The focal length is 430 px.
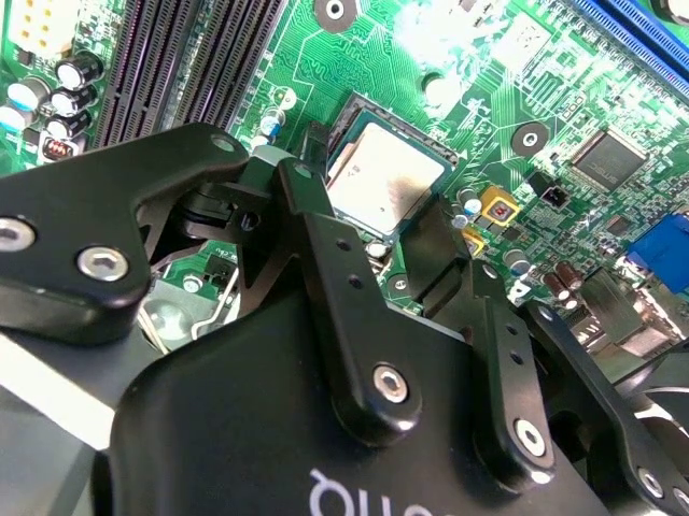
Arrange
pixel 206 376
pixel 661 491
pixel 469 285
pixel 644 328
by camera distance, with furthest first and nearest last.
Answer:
pixel 644 328, pixel 469 285, pixel 661 491, pixel 206 376

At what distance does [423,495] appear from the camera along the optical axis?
6.2 centimetres

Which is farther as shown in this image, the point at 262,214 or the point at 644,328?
the point at 644,328

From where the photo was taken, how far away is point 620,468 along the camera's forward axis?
0.086 meters

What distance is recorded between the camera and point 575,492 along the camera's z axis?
7.8 cm

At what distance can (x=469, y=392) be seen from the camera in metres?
0.084

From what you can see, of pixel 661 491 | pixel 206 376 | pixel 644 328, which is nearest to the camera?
pixel 206 376

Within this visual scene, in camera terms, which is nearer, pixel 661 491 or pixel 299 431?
pixel 299 431

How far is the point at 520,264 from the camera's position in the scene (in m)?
0.166

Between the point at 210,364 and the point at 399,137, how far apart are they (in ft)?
0.328

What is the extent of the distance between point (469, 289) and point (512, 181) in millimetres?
58

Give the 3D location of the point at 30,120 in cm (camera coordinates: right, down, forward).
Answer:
(-9.9, -4.3, 13.4)

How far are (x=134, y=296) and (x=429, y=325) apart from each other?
6.1 cm

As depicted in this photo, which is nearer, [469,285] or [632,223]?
[469,285]

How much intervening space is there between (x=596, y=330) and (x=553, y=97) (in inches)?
4.36

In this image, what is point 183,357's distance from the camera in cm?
6.2

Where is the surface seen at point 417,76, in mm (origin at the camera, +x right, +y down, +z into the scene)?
(23, -55, 130)

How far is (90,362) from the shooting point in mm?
62

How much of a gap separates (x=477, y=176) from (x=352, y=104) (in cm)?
5.2

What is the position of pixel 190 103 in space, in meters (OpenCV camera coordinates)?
(-0.047, -0.047, 0.131)

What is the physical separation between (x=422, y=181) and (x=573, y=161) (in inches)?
2.10

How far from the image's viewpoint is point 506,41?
0.406 feet

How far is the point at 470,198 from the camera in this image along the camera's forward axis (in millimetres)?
149
